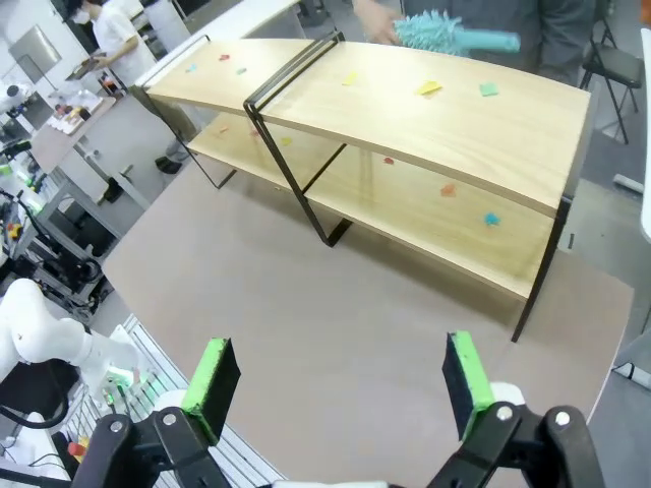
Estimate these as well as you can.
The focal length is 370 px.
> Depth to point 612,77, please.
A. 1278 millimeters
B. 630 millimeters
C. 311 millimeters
A. 1278 millimeters
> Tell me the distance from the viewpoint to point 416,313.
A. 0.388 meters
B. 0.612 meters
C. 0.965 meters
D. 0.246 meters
B. 0.612 meters
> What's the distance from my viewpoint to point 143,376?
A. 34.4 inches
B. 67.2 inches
A. 34.4 inches
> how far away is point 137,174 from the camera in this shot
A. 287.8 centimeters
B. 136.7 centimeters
A. 287.8 centimeters
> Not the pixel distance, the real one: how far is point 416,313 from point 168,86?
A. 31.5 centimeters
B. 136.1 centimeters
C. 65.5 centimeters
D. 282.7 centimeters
C. 65.5 centimeters
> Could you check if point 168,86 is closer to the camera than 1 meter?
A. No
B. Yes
B. Yes
